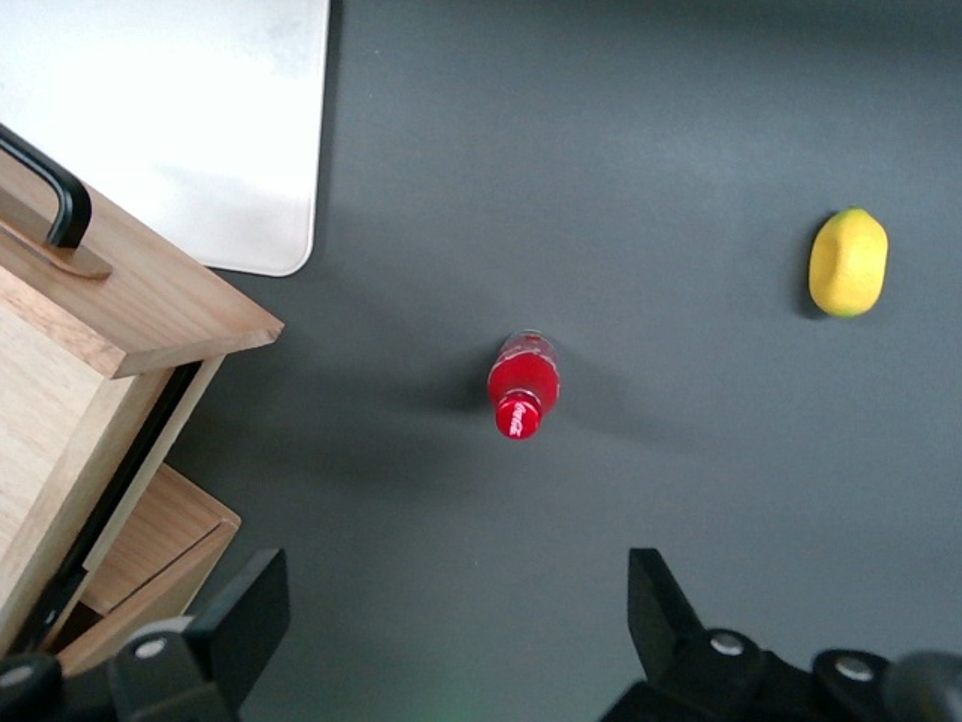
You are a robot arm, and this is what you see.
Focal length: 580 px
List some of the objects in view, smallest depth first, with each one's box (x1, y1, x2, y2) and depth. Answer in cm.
wooden cabinet: [0, 152, 283, 654]; 26.5 cm
red bottle: [489, 331, 561, 441]; 38.8 cm
white tray: [0, 0, 329, 277]; 52.0 cm

